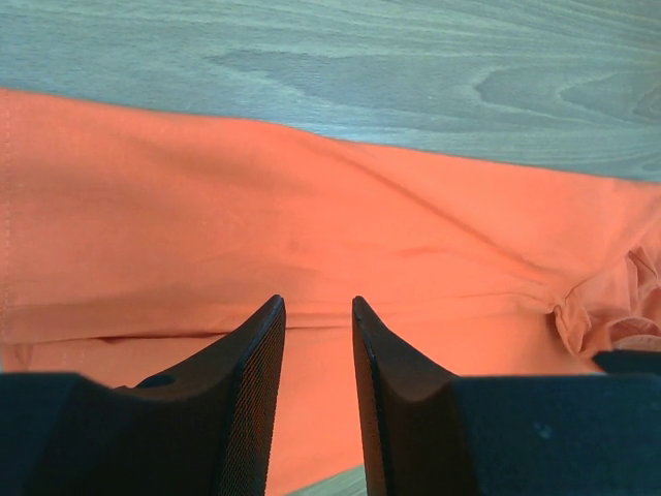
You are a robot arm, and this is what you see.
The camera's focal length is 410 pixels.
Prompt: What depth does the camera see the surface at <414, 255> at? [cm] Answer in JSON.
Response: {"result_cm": 27.2}

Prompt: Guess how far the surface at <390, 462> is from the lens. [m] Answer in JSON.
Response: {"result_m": 0.060}

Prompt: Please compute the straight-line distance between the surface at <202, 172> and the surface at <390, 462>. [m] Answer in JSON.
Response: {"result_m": 0.170}

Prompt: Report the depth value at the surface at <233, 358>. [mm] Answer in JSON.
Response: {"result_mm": 88}

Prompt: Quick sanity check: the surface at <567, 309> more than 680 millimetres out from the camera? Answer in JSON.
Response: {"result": false}

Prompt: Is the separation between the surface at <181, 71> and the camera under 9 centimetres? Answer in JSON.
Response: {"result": false}

